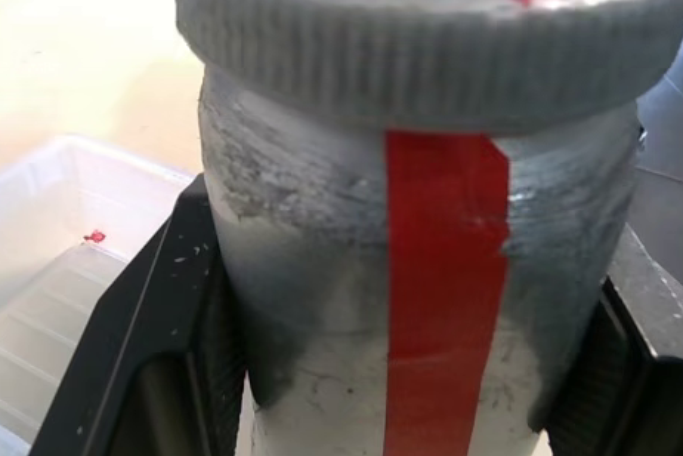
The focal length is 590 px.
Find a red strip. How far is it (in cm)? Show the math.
Pixel: (425, 347)
Edge pixels: (391, 313), (497, 314)
Span in the image = sqrt((497 - 391)**2 + (314 - 313)**2) = 106 px
Actual span ~ 1.0 cm
Distance from the camera = focal length * actual span / span in the image = 590 * 1.0 / 106 = 5.6 cm
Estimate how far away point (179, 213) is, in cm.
7.2
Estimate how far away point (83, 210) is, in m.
0.29
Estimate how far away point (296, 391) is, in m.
0.07
